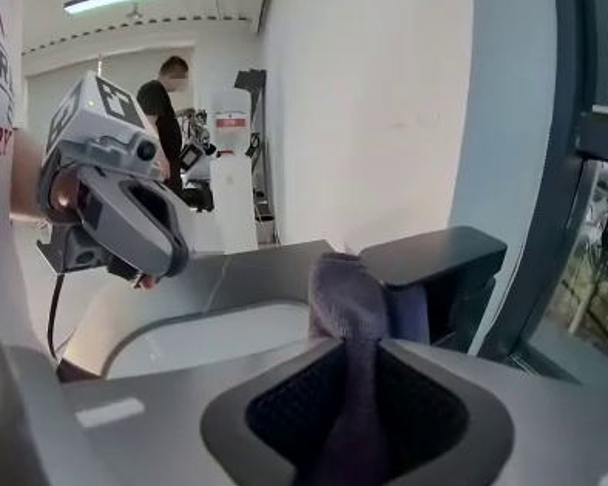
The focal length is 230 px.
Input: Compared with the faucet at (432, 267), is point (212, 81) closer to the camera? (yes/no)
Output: no
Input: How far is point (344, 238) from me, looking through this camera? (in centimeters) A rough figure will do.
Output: 56 cm
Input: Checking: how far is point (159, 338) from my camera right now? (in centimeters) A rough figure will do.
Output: 32 cm
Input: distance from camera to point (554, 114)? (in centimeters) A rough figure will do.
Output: 19 cm
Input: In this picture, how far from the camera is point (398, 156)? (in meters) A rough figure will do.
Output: 0.30 m
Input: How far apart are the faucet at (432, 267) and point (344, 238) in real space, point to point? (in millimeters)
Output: 453 mm
